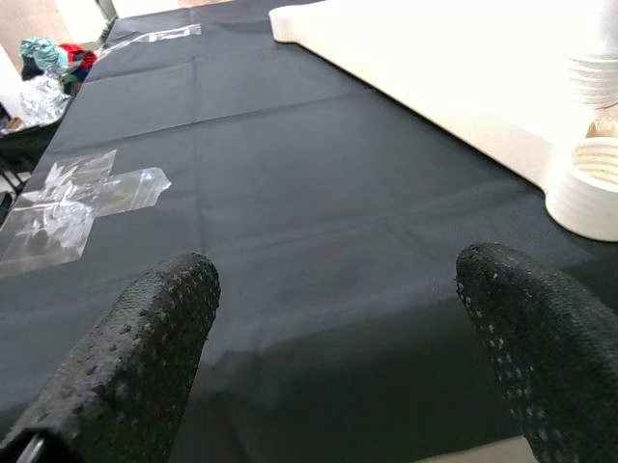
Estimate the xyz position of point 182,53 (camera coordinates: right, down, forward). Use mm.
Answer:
(-185, -258, 564)

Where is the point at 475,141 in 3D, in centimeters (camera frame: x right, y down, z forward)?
(12.3, -6.9, 29.5)

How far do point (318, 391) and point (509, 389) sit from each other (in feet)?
0.414

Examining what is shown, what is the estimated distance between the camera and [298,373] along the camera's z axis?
0.618 ft

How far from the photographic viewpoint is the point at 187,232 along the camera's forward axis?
0.853 ft

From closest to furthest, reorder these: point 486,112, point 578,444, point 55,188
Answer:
1. point 578,444
2. point 486,112
3. point 55,188

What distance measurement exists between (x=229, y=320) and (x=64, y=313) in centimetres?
9.7

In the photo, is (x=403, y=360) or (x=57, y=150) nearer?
(x=403, y=360)

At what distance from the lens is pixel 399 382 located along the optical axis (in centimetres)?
19.6

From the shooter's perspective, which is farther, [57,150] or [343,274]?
[57,150]

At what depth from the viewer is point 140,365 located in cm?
6.1

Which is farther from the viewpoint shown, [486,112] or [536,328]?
[486,112]

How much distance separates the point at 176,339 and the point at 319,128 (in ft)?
0.981

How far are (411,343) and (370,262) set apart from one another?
50mm

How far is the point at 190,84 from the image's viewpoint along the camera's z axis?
46.7 centimetres

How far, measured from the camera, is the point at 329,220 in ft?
0.835

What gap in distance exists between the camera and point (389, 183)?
0.277m

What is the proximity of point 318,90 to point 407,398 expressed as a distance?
31.9 cm

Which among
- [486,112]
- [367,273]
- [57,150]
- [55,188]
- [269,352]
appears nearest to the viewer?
[269,352]

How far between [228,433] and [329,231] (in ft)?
0.404

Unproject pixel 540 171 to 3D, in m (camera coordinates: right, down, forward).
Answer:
(0.147, -0.040, 0.252)

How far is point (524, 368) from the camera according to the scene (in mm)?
74

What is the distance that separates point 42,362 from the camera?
0.196m
